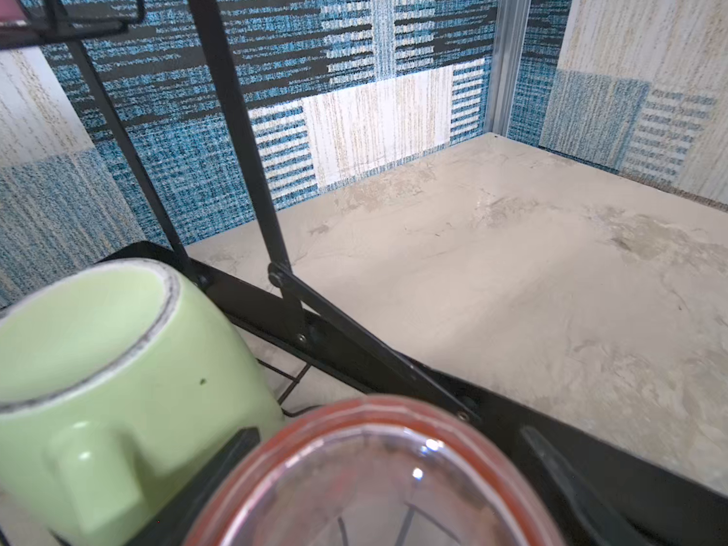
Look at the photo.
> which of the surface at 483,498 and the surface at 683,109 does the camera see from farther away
The surface at 683,109.
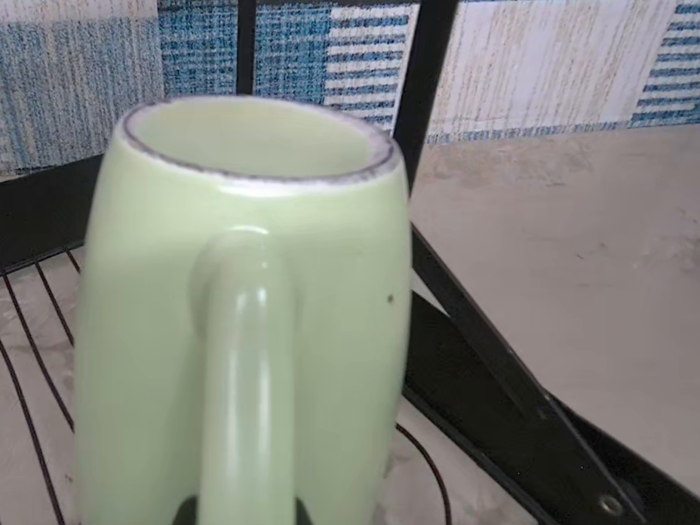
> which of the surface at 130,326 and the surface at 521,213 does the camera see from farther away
The surface at 521,213.
